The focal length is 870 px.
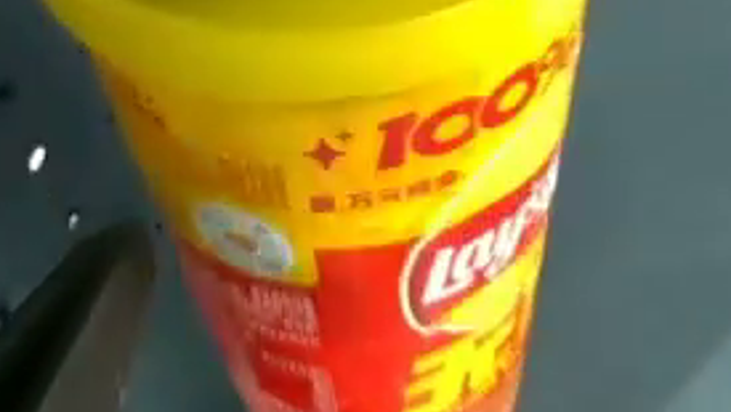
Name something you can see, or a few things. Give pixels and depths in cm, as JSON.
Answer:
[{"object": "red can", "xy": [378, 248], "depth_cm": 11.5}]

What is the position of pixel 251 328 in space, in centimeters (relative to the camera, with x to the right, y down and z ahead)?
(-1.8, 2.0, 14.2)

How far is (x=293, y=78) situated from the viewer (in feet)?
0.293

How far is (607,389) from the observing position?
28.3 cm

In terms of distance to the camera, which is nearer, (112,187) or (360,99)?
(360,99)

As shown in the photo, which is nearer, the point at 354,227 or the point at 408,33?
the point at 408,33

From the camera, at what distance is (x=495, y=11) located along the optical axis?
0.291ft

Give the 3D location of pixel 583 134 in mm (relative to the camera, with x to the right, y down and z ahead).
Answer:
(91, -29, 359)

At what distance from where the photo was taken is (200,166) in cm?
11.0

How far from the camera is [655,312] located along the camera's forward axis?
300mm

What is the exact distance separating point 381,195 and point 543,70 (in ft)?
0.079

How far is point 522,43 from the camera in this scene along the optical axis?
0.307 ft

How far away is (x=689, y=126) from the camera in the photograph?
1.171 ft

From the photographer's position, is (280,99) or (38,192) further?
(38,192)

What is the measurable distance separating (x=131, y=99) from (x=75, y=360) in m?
0.032

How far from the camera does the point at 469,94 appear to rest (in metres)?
0.096

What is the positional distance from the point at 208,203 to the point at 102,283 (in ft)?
0.056

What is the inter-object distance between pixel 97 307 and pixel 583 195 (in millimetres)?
260
